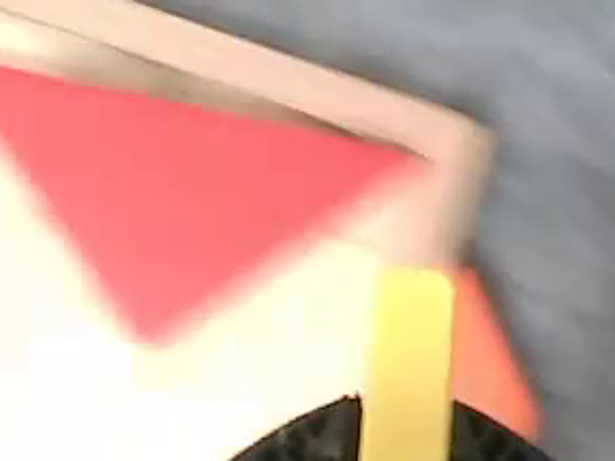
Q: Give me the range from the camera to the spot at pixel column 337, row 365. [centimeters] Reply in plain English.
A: The z-distance from the camera to the spot at pixel column 337, row 365 is 19.8 cm.
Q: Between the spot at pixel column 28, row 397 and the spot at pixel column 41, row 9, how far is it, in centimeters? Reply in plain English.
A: The distance of the spot at pixel column 41, row 9 from the spot at pixel column 28, row 397 is about 7.9 cm.
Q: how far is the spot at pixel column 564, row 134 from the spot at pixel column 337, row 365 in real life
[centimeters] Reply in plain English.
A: The actual distance between the spot at pixel column 337, row 365 and the spot at pixel column 564, row 134 is close to 6.5 cm.
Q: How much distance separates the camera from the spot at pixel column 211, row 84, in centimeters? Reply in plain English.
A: The z-distance from the camera to the spot at pixel column 211, row 84 is 19.8 cm.
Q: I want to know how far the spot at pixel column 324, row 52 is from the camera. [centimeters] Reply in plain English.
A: In this image, the depth of the spot at pixel column 324, row 52 is roughly 19.7 cm.
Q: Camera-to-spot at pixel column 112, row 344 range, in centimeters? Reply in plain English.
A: The spot at pixel column 112, row 344 sits 20.7 cm from the camera.
